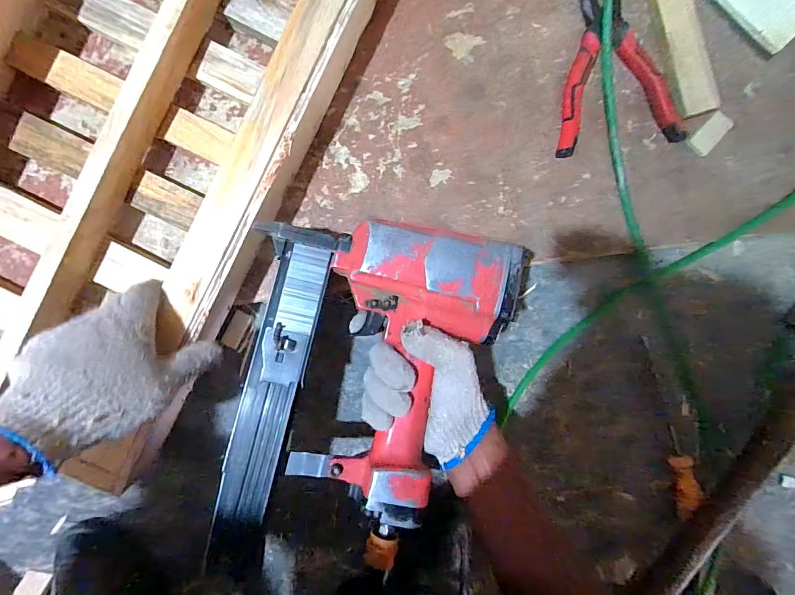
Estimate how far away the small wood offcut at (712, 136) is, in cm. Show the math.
Opposite edges: (724, 114), (692, 150)
True size ≈ 5.3 cm
Size in pixels = √((724 - 692)² + (150 - 114)²) = 48 px
Focal length ≈ 390 px
Depth = focal length · true size / size in pixels = 390 · 5.3 / 48 = 43.1 cm
